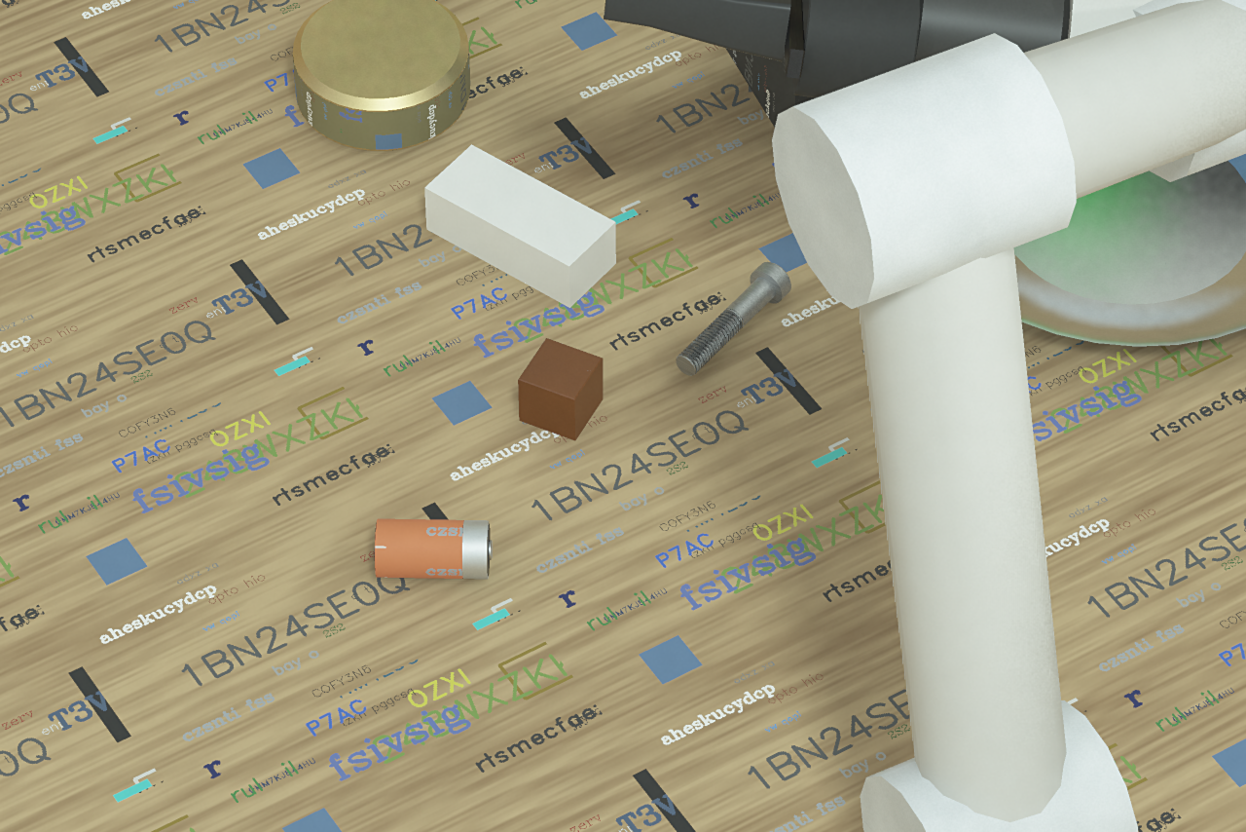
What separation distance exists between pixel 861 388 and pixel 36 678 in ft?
1.326

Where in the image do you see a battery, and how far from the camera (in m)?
[432,548], 2.158 m

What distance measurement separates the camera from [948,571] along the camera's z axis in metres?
1.780

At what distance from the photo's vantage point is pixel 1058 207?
1.707 m

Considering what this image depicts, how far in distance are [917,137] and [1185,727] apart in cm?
51.3

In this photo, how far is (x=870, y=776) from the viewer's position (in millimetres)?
1870

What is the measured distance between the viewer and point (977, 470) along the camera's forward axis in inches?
69.13

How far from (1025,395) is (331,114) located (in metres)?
0.659

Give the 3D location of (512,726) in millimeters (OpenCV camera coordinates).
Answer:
(-48, 134, 2120)

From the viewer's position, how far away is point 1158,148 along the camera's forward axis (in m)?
1.842

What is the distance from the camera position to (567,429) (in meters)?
2.227

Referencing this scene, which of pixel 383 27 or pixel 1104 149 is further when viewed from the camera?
pixel 383 27

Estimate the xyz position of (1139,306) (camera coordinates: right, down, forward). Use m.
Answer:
(0.241, -0.051, 2.279)

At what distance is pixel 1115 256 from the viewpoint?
2302mm

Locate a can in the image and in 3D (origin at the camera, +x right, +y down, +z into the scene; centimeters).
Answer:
(382, 72), at (-11.5, -16.4, 234.2)

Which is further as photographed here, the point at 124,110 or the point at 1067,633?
the point at 124,110

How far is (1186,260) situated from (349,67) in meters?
0.409

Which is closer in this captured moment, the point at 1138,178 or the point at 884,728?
the point at 884,728

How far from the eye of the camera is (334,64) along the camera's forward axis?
92.37 inches
